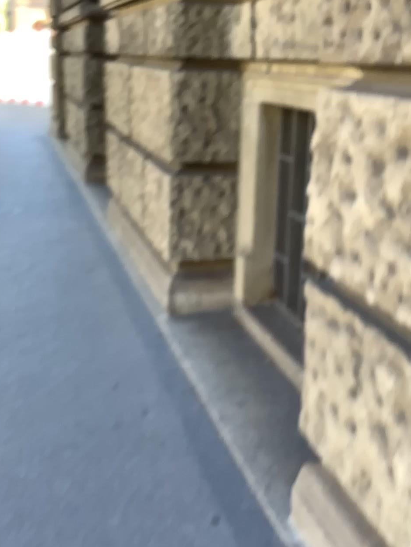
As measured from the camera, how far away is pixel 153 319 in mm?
3729

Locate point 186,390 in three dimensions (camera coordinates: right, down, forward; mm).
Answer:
(-79, 481, 2967)

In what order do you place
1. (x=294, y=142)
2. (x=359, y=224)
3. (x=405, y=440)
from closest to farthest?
(x=405, y=440)
(x=359, y=224)
(x=294, y=142)

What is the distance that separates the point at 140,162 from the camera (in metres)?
4.12

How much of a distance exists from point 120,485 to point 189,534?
0.33 m

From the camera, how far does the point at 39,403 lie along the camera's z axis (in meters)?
2.85

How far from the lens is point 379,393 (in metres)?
1.57

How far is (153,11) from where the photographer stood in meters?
3.71

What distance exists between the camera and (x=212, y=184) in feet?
11.7

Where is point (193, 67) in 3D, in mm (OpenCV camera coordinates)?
(-60, -981, 3331)

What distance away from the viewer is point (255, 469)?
240cm

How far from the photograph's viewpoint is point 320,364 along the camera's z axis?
6.03 feet

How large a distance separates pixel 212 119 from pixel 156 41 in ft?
2.08

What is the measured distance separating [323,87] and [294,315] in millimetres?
1208

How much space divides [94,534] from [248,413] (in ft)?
2.71

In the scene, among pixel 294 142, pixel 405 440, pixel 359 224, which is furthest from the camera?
pixel 294 142

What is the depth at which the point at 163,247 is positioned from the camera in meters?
3.73

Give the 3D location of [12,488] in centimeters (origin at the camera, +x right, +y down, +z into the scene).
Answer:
(-62, 69, 231)

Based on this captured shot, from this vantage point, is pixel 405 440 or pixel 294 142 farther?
pixel 294 142

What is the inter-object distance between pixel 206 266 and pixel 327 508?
1935 millimetres

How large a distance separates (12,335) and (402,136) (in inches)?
101

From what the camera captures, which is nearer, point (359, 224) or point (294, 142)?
point (359, 224)
